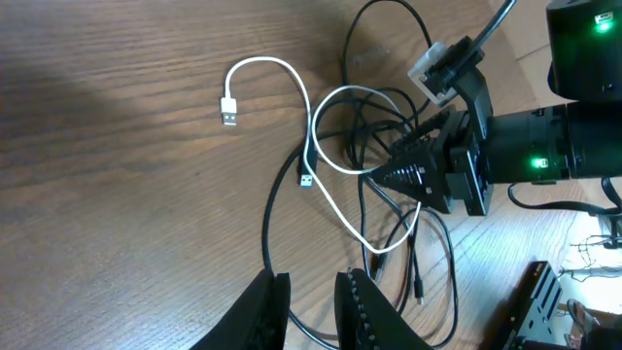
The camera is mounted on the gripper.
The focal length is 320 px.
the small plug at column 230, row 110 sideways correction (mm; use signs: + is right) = -80
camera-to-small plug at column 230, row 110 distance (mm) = 305
